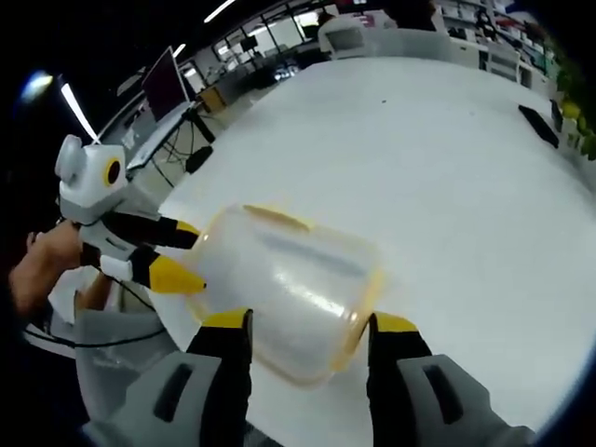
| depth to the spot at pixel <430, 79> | 37 cm |
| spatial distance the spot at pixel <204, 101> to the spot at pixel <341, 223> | 550 cm |
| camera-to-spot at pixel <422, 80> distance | 37 cm |
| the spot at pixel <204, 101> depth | 383 cm |
